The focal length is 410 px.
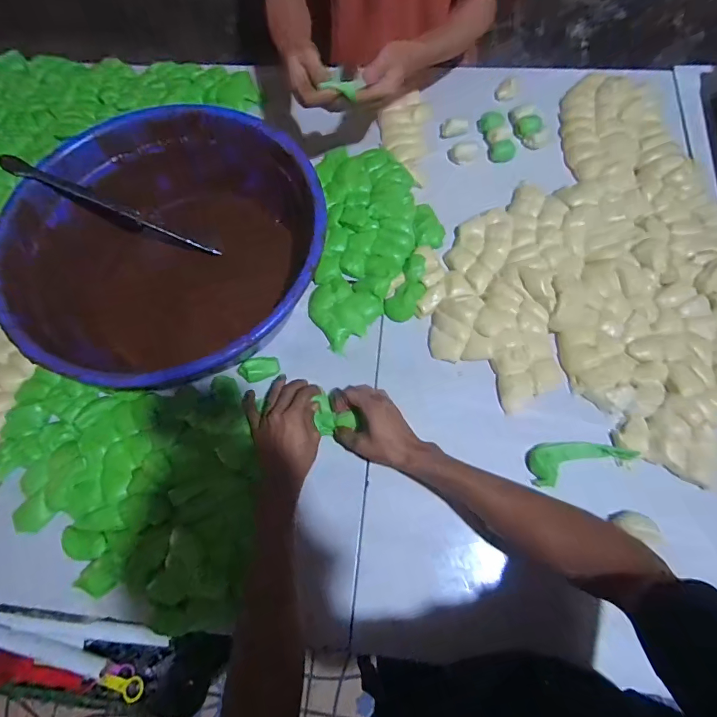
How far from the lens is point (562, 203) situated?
653 mm

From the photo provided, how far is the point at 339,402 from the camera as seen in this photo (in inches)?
21.84

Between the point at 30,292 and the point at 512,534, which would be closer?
the point at 512,534

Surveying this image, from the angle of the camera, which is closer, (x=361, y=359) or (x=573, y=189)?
(x=361, y=359)

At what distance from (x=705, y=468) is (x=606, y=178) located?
18.26 inches

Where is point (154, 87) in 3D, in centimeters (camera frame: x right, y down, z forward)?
(-40.0, -53.0, 79.8)

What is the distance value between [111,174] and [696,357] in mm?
886

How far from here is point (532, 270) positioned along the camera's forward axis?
1.989 feet

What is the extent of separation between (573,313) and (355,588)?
1.581 feet

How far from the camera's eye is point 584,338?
0.583 m

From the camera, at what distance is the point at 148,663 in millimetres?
615

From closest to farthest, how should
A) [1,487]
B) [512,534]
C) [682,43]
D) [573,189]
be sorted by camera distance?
[512,534], [1,487], [573,189], [682,43]

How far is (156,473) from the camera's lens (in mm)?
540

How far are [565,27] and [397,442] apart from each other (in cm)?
114.5

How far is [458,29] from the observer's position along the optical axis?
663 millimetres

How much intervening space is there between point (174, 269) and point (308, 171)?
0.308m

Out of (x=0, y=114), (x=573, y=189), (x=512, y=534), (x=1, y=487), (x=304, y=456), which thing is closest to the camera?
(x=512, y=534)

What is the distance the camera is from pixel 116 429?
1.848 feet

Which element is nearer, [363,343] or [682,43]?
[363,343]

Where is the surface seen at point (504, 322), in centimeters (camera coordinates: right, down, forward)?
(21.3, -5.2, 59.3)

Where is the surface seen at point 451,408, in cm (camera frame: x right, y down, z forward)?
(13.4, 7.2, 58.4)

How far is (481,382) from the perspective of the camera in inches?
22.98

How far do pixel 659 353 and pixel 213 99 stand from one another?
2.911 ft
